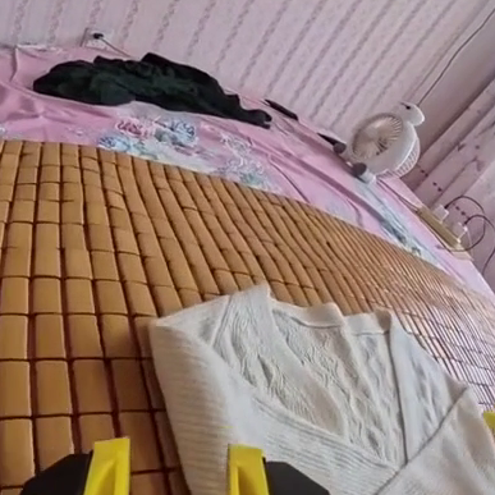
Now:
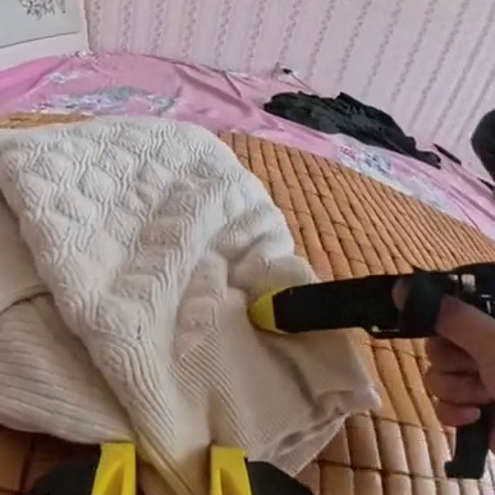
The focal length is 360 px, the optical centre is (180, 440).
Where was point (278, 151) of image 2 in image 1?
[4, 154]
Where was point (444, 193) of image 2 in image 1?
[266, 160]
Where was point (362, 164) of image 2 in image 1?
[148, 140]
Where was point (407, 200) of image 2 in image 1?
[205, 181]
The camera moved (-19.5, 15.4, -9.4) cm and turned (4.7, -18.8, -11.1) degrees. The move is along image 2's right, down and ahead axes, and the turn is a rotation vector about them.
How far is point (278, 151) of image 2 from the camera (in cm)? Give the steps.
Match in image 1: (4, 154)
Lens distortion: too large to triangulate
Depth by eye ≈ 48.8 cm
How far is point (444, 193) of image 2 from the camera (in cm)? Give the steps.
Match in image 1: (266, 160)
Lens distortion: too large to triangulate
Depth by eye ≈ 63.4 cm
